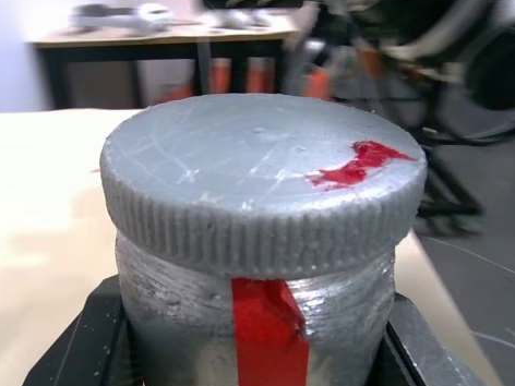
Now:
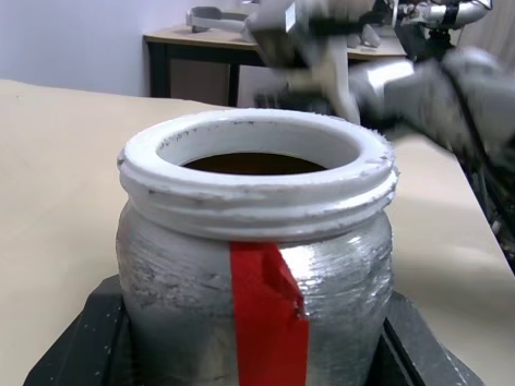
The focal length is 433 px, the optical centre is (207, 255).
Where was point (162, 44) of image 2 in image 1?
[55, 49]
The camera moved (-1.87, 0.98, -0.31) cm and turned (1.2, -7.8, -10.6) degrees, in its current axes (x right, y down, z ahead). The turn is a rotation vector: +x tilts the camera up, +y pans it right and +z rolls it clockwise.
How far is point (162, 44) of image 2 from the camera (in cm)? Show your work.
Match in image 1: (55, 49)
Lens distortion: small
With the camera's turn undone = (55, 49) rotated by (-1.2, 7.8, 10.6) degrees = (157, 48)
Disparity in x = 157 − 162 = -5 px, too small to triangulate
Estimated depth ≈ 99.6 cm
